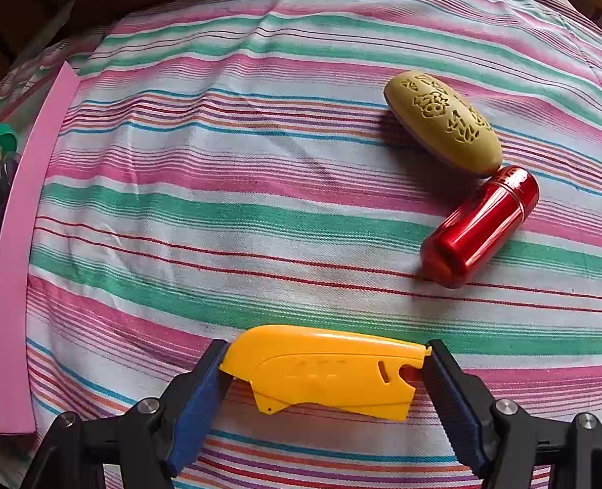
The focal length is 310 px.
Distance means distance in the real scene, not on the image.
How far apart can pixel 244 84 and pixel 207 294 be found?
0.425ft

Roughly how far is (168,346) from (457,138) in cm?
15.8

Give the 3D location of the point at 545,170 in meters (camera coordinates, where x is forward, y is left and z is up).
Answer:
(0.136, -0.140, 0.046)

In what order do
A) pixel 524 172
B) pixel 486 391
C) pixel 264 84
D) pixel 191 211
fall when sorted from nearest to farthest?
pixel 486 391
pixel 524 172
pixel 191 211
pixel 264 84

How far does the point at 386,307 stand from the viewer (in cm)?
11.9

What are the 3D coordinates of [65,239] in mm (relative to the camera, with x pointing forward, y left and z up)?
(145, 140, 5)

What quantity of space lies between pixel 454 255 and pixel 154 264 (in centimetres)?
13.0

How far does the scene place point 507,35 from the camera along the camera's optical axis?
181 millimetres

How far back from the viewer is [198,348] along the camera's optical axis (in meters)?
0.120

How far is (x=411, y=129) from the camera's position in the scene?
0.138m

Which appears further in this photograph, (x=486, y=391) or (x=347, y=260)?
(x=347, y=260)

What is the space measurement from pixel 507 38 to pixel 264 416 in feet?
1.047

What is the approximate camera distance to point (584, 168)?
134 mm

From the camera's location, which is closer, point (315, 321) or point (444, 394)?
point (444, 394)

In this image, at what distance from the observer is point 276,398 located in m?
0.096

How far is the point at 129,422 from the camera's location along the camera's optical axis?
0.063 m

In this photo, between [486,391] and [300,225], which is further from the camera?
[300,225]

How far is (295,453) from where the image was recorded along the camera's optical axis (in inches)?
3.97

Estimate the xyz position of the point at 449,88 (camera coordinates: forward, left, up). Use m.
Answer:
(0.134, -0.075, 0.083)

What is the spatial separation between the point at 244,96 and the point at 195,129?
3.6cm

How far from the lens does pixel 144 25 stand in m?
0.230

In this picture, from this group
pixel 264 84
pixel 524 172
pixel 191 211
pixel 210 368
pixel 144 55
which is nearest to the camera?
pixel 210 368

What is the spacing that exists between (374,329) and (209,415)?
0.229ft
